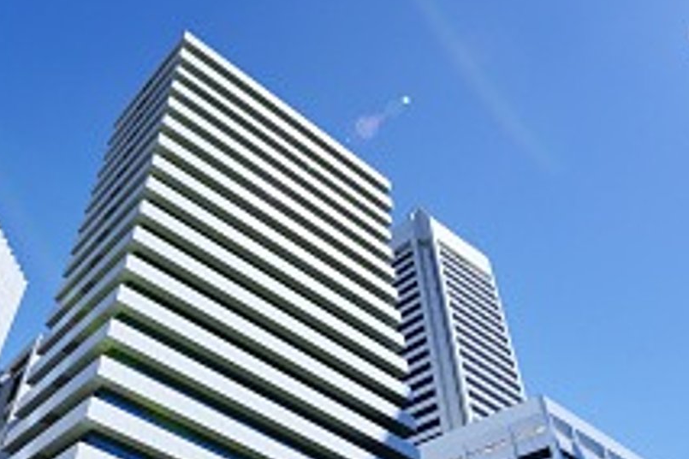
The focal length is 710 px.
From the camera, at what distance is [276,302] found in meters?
43.6

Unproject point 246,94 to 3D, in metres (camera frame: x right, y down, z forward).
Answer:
(-7.67, -10.03, 53.29)

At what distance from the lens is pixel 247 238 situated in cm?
4400

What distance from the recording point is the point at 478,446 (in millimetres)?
81059

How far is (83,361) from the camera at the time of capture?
33.4 meters

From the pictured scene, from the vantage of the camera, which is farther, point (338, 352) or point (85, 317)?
point (338, 352)

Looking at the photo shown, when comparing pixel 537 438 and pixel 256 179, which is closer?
pixel 256 179

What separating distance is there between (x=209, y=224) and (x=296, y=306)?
752 cm

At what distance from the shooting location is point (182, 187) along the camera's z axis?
42.1m

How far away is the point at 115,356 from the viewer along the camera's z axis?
3312 cm

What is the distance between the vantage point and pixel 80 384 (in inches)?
1250

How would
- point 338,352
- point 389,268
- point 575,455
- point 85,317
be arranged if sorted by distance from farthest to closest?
point 575,455 → point 389,268 → point 338,352 → point 85,317

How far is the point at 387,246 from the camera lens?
56.3m

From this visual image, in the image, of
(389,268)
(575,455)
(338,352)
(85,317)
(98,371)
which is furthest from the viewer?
(575,455)

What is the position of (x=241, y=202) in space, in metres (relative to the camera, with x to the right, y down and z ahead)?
(-6.85, -1.69, 45.61)

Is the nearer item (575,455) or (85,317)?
(85,317)

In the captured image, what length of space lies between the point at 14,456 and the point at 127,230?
44.0 ft

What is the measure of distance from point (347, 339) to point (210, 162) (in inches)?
566

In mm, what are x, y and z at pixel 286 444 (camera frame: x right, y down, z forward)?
(-3378, 11784, 38687)

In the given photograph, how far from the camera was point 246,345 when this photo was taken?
40.0 m

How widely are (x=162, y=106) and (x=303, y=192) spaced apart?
11791mm

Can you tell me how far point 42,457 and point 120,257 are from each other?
11.1 meters

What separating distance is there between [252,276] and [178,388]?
9.43 m
